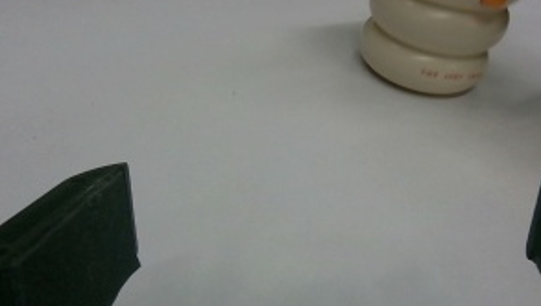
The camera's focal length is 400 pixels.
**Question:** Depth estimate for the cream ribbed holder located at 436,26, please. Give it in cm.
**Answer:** Approximately 26.3 cm.

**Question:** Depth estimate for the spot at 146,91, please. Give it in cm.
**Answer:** Approximately 26.7 cm.

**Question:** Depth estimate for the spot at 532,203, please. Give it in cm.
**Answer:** Approximately 22.4 cm.

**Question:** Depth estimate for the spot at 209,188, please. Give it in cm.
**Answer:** Approximately 20.8 cm.

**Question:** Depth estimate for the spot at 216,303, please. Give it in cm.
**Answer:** Approximately 16.2 cm.

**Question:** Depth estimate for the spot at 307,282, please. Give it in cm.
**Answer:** Approximately 17.3 cm.

